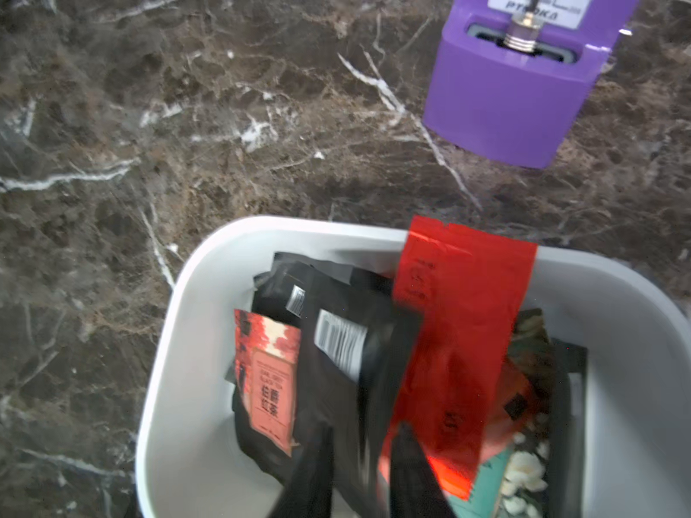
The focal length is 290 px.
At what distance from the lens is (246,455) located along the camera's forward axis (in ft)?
0.627

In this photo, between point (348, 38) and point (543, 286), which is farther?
point (348, 38)

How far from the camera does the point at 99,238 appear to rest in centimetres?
26.9

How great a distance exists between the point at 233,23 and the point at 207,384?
295 mm

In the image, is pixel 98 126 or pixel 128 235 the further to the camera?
pixel 98 126

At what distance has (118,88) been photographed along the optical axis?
0.980 feet

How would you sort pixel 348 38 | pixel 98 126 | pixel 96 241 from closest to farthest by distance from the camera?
pixel 348 38 < pixel 96 241 < pixel 98 126

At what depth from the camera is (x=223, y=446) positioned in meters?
0.187

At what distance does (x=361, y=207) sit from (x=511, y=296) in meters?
0.126

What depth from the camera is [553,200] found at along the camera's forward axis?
0.614 feet

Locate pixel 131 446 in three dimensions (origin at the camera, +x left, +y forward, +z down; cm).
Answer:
(16.1, 22.4, 13.3)

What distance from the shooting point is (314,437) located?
80 millimetres

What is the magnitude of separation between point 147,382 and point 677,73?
0.428m

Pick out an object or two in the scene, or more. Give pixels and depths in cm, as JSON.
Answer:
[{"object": "red sachet", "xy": [463, 313], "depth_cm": 12.2}, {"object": "white storage box", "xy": [200, 286], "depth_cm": 16.9}, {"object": "black sachet", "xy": [351, 359], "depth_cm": 12.5}]

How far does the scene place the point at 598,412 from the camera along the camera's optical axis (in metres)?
0.150

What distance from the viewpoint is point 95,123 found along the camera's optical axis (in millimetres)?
297

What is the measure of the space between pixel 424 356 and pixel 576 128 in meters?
0.186

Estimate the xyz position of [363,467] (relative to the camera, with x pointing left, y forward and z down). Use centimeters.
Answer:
(-0.8, 11.9, 8.1)
